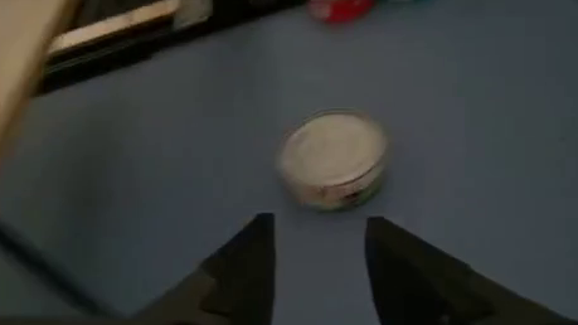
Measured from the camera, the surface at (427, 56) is 443 mm away.
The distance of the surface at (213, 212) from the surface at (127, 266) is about 83 mm.
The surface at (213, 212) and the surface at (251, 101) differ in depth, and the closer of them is the surface at (213, 212).
